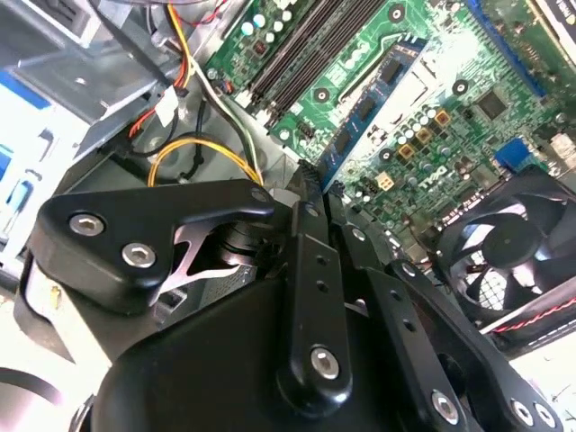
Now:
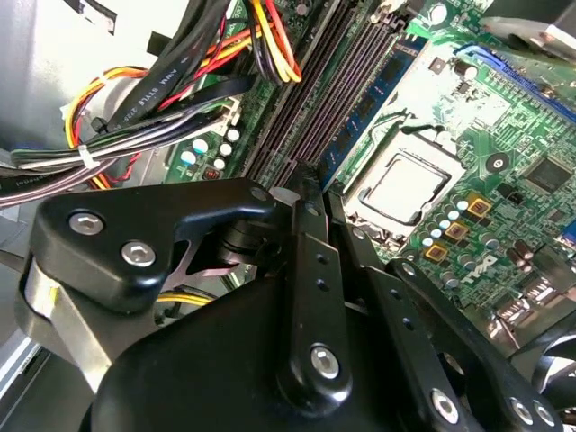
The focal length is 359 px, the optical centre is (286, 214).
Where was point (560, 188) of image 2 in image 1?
[497, 117]
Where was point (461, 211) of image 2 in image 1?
[429, 120]
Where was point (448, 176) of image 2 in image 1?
[426, 89]
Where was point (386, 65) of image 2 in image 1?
out of view
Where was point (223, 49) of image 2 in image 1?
out of view
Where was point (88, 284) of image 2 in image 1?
on the gripper
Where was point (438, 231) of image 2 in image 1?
[411, 132]
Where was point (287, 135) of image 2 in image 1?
[323, 28]
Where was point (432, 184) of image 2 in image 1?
[414, 92]
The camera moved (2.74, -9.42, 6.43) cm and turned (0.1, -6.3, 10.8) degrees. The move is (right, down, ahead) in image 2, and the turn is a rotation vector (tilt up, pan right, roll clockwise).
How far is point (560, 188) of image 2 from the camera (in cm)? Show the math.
In image 1: (497, 117)
Lens distortion: small
Corrected for the turn = (497, 117) rotated by (-0.1, 6.3, -10.8) degrees = (529, 66)
Disparity in y = 66 − 188 = -122 px
Pixels from centre = 66 − 214 = -148 px
Depth = (focal length × move down − pixels from centre × move ahead) ÷ disparity = (359 × (-9.42) − (-148) × 6.43) ÷ (-122) = (-3381.78 − (-951.64)) ÷ (-122) = -2430.14 ÷ (-122) = 19.9 cm
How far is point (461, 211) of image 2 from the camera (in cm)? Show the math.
In image 1: (429, 120)
Lens distortion: small
Corrected for the turn = (429, 120) rotated by (-0.1, 6.3, -10.8) degrees = (455, 86)
Disparity in y = 86 − 211 = -125 px
Pixels from centre = 86 − 214 = -128 px
Depth = (focal length × move down − pixels from centre × move ahead) ÷ disparity = (359 × (-9.42) − (-128) × 6.43) ÷ (-125) = (-3381.78 − (-823.04)) ÷ (-125) = -2558.74 ÷ (-125) = 20.5 cm
